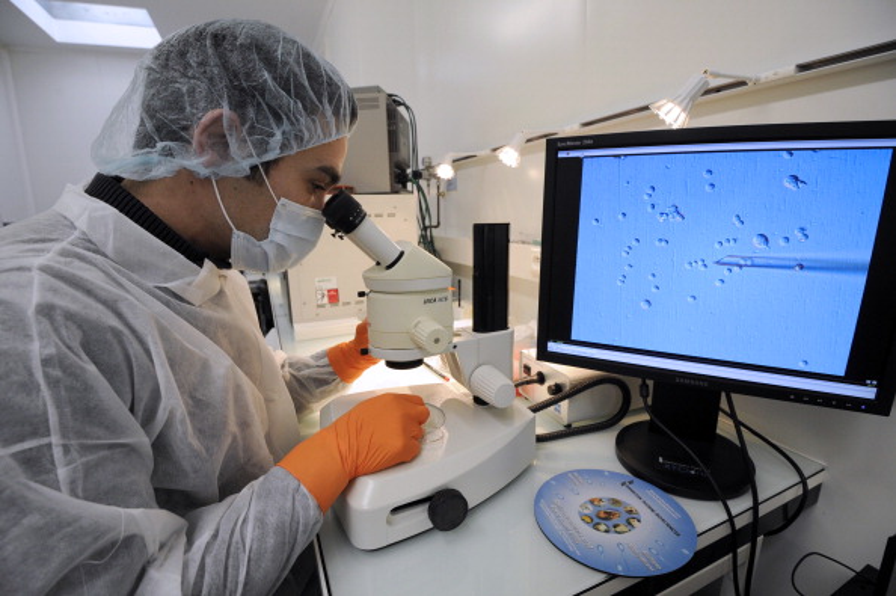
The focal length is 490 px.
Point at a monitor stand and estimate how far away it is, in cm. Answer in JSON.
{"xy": [694, 435], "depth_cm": 67.7}
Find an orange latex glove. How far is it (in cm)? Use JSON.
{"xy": [358, 444], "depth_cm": 55.6}
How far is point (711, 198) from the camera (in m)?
0.578
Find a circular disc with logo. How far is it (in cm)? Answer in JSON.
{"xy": [616, 522], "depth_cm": 54.5}
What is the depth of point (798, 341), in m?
0.560
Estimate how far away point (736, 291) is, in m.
0.581
